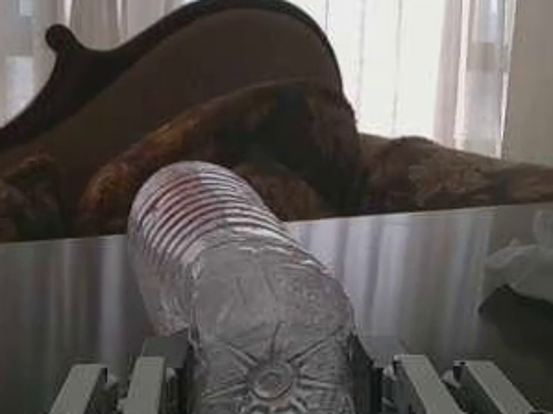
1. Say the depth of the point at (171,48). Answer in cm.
Around 173.3 cm.
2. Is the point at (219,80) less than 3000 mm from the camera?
Yes.
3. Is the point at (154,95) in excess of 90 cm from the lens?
Yes.
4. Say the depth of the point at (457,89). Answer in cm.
Its depth is about 306.4 cm.
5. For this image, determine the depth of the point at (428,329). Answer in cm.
Roughly 37.3 cm from the viewpoint.
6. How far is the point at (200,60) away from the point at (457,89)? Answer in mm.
approx 1628 mm
